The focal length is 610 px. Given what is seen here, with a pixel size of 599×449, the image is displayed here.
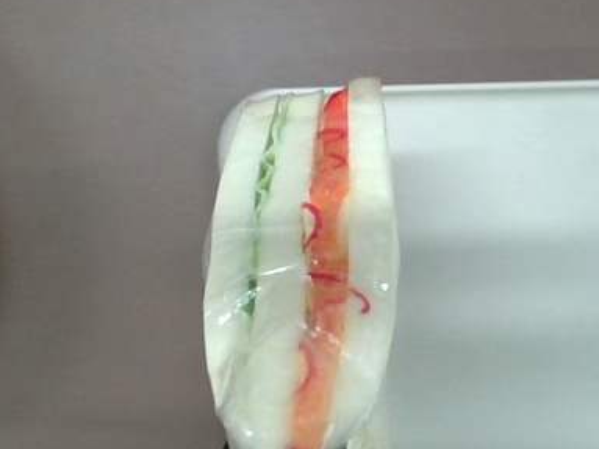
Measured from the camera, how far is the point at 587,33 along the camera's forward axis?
0.329m

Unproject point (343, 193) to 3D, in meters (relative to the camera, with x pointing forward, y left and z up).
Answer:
(0.152, -0.011, 0.008)

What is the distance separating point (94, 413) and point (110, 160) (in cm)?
15.7

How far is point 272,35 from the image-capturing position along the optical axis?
0.343 meters

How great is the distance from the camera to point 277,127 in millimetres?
176

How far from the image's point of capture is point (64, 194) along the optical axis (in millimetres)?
363

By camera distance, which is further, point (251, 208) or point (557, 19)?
point (557, 19)

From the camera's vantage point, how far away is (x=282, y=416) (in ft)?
0.410

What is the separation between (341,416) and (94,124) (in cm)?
28.1

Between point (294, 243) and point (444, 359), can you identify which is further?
point (444, 359)

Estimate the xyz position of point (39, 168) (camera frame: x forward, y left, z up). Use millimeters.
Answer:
(362, 150, 32)

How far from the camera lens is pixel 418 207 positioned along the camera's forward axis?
34.9cm

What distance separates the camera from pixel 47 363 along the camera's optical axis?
14.92 inches

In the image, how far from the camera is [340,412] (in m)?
0.125

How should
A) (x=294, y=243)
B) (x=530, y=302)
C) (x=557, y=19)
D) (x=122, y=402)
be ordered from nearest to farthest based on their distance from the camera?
(x=294, y=243) < (x=557, y=19) < (x=530, y=302) < (x=122, y=402)

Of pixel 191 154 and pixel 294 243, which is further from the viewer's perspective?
pixel 191 154

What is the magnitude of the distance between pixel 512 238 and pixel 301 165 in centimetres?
22.4

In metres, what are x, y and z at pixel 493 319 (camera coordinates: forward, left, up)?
(0.355, -0.116, -0.057)

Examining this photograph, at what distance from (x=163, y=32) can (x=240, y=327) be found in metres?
0.255

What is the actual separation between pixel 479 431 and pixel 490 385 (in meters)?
0.030

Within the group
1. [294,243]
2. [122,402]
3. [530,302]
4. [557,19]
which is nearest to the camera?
[294,243]

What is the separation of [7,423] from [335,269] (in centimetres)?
33.0

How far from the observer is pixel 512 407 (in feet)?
1.186
